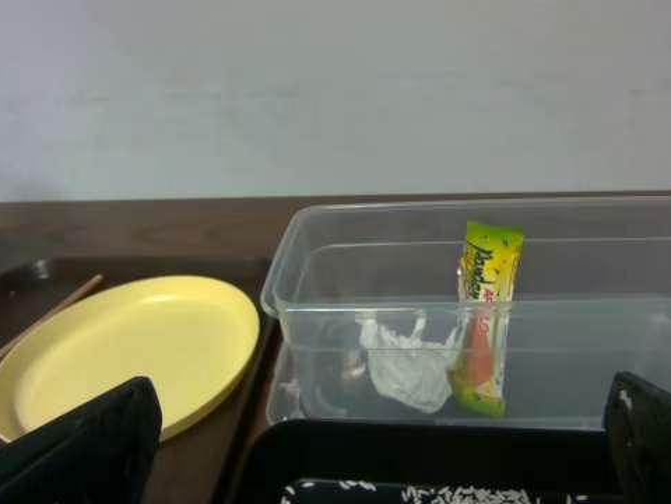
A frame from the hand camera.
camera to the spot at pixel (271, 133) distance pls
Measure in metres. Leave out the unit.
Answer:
0.596
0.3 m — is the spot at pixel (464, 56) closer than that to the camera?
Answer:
no
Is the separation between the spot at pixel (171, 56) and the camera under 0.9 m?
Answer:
yes
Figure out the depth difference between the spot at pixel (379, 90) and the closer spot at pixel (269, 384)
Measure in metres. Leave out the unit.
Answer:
0.215
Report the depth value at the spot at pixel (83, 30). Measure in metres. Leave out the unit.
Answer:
0.566
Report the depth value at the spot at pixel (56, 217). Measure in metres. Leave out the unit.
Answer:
0.638
